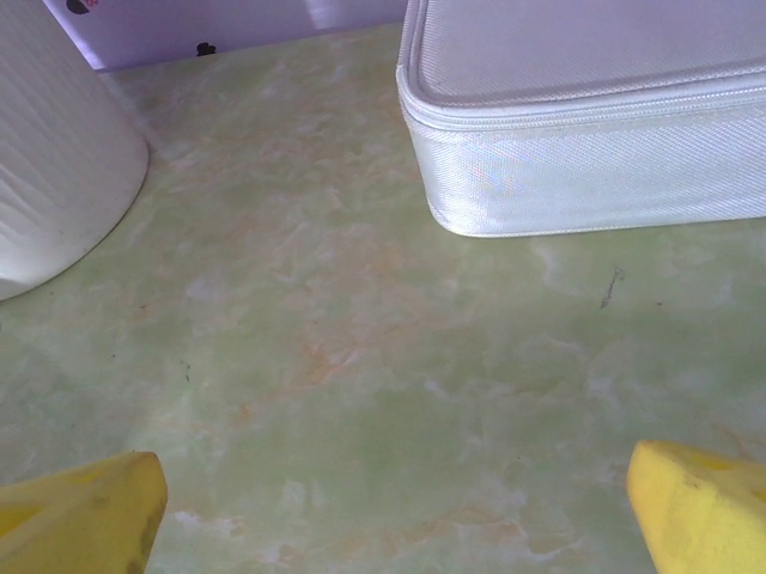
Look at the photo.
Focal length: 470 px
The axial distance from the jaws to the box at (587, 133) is 14.8 cm.
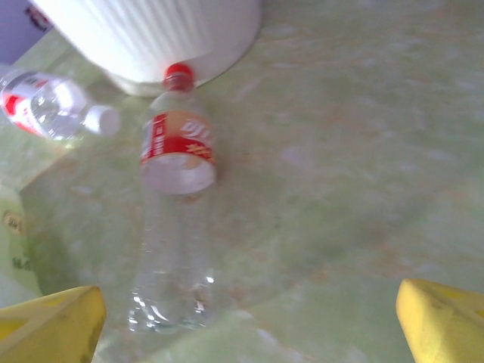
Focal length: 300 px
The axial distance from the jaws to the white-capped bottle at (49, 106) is 23.8 cm.
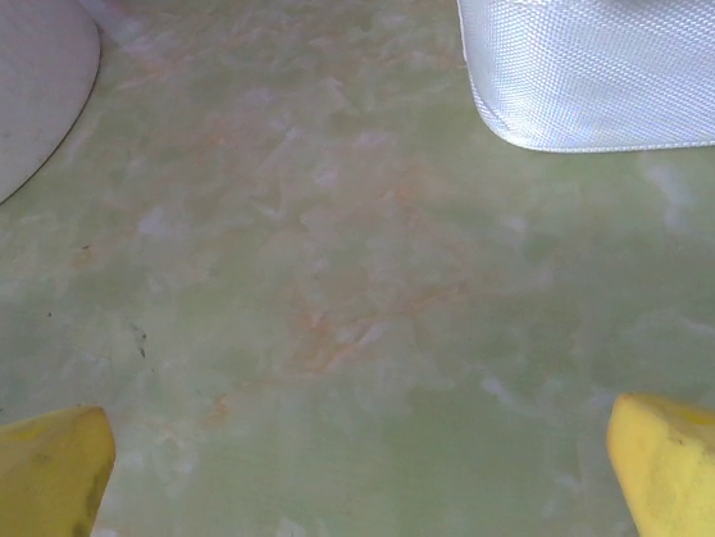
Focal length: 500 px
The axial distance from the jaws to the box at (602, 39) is 8.9 cm.
